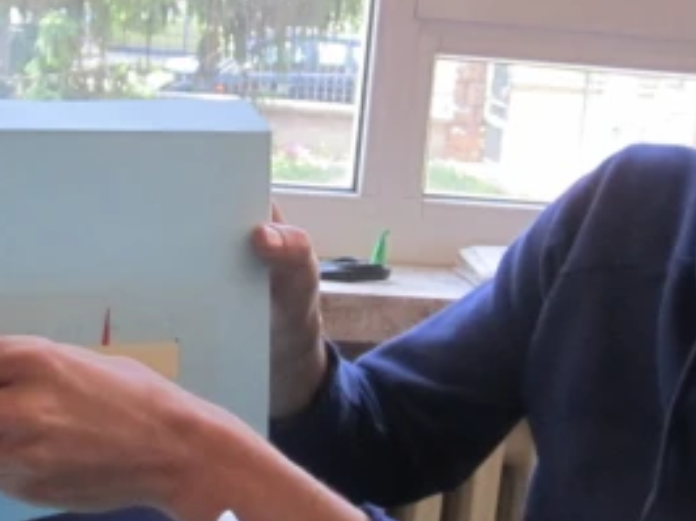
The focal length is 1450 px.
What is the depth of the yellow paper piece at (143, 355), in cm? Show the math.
Edge pixels: (98, 350), (180, 362)
True span: about 5.5 cm
Span in the image = sqrt((180 - 98)^2 + (362 - 350)^2) = 83 px
Depth = focal length * true span / span in the image = 1450 * 5.5 / 83 = 96.1 cm
